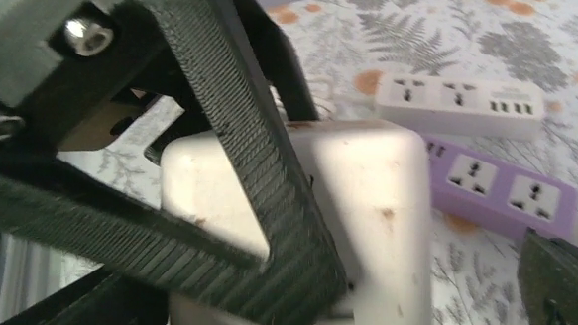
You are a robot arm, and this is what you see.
In this shot, the vertical image direction of the purple strip at x=503, y=187 with respect to the white strip at x=458, y=101 is down.
Keeping the gripper fixed, to line up with it the white strip at x=458, y=101 would have to be pushed in this view to the left.
To sit at the horizontal centre of the frame, the purple strip at x=503, y=187 should move left.
